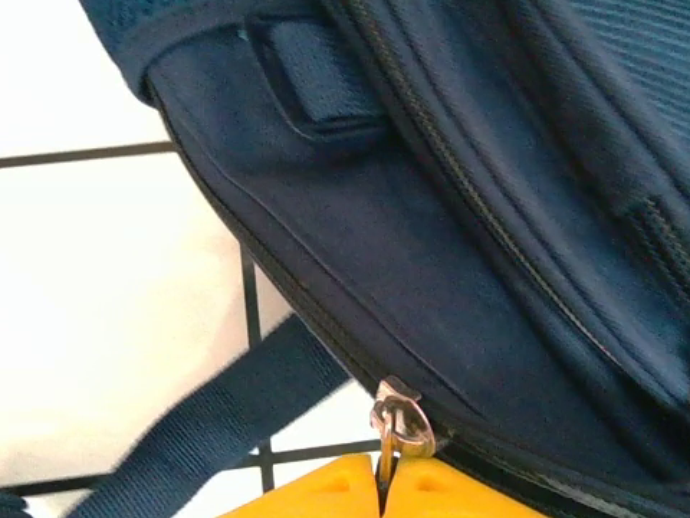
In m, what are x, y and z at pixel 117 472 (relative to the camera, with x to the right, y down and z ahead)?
(-0.064, 0.060, 0.160)

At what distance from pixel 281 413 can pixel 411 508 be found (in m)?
0.099

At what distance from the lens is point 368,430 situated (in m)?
0.169

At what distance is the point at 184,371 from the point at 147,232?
45mm

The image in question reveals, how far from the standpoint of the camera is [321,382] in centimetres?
16.6

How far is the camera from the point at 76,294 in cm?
17.7

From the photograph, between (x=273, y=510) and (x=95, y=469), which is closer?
(x=273, y=510)

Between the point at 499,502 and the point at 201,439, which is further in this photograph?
the point at 201,439

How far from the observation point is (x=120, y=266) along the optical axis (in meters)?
0.178

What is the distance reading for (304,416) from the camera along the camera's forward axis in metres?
0.170

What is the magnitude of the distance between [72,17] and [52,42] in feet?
0.035

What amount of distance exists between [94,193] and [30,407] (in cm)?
6.7

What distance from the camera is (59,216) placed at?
0.182m

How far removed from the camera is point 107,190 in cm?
18.3

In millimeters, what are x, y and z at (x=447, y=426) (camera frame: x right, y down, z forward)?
(16, 27, 89)

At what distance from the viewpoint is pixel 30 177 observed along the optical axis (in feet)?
0.603

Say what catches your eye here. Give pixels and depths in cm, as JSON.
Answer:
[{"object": "strap", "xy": [191, 453], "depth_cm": 16.0}]
